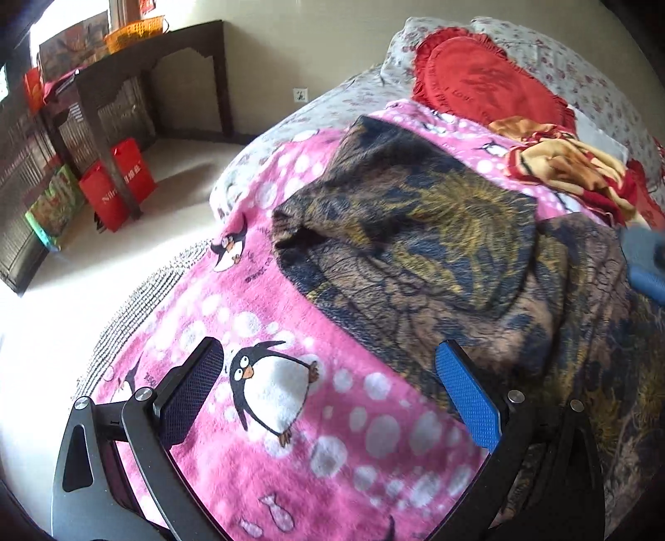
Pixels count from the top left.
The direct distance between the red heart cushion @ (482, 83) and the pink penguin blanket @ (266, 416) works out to 685 mm.
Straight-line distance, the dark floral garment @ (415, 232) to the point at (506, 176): 166 mm.
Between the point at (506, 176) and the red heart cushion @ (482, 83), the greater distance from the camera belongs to the red heart cushion @ (482, 83).
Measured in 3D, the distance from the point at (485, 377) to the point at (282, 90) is 1426 mm.
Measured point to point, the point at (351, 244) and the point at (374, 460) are 124 mm apart.
